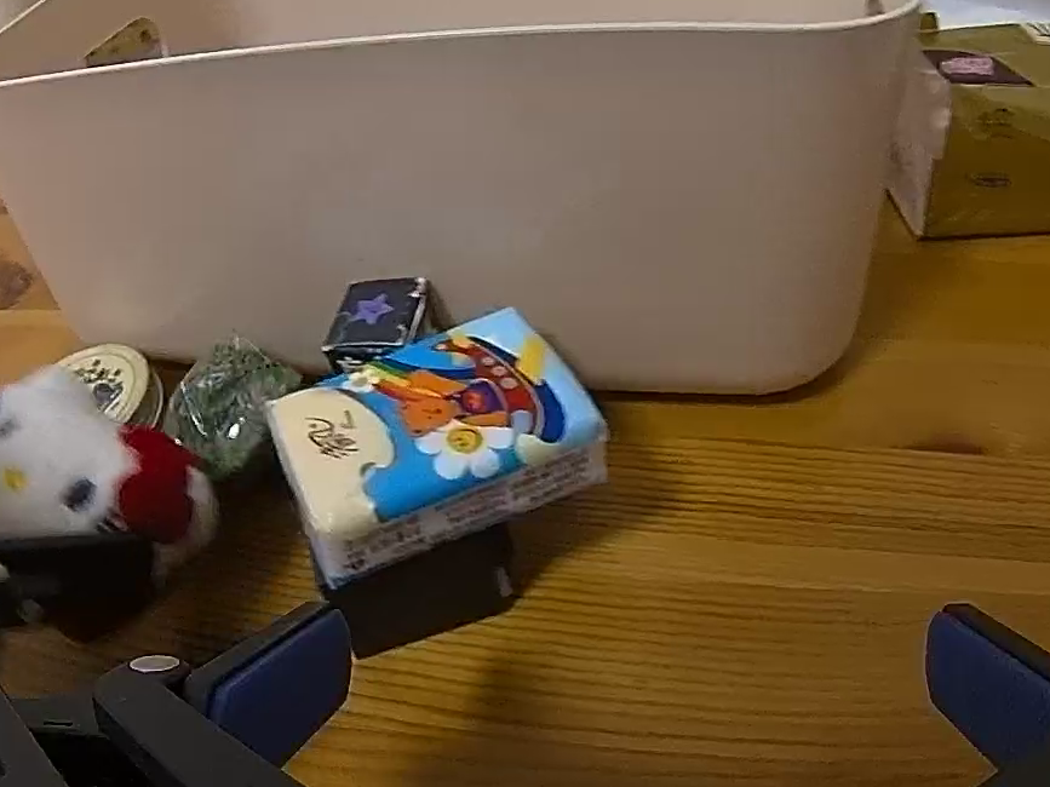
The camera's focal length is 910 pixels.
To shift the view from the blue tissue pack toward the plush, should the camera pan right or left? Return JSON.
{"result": "left"}
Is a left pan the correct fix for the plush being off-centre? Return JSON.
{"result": "yes"}
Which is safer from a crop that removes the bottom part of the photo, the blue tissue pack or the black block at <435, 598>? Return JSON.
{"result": "the blue tissue pack"}
